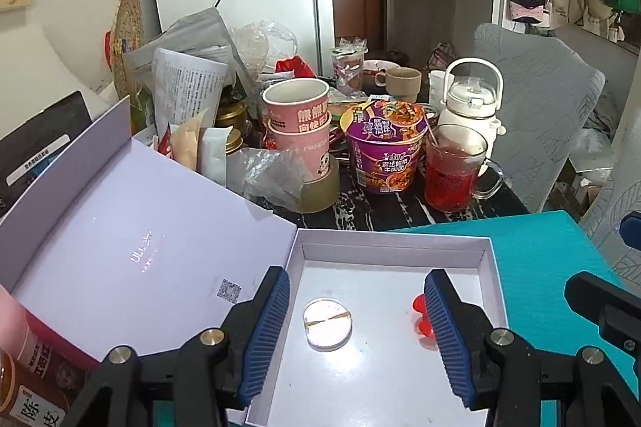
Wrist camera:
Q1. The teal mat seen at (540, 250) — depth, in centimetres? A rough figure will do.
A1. 38 cm

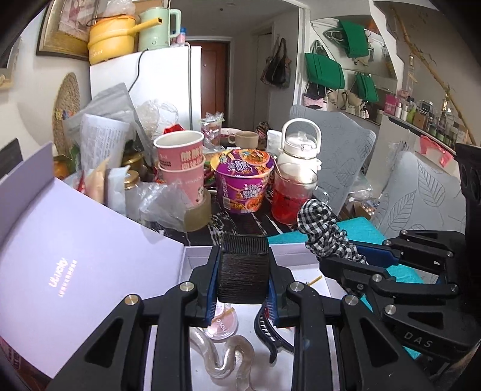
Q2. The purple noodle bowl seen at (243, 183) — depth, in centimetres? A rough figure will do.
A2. 35 cm

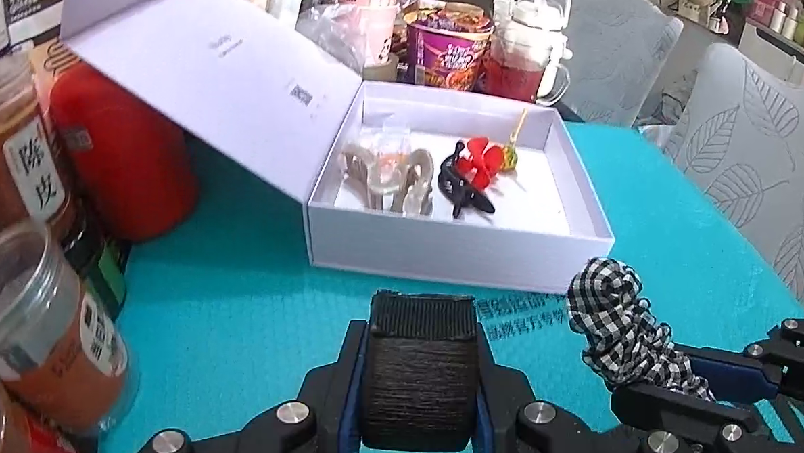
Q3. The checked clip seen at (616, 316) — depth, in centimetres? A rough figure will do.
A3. 13 cm

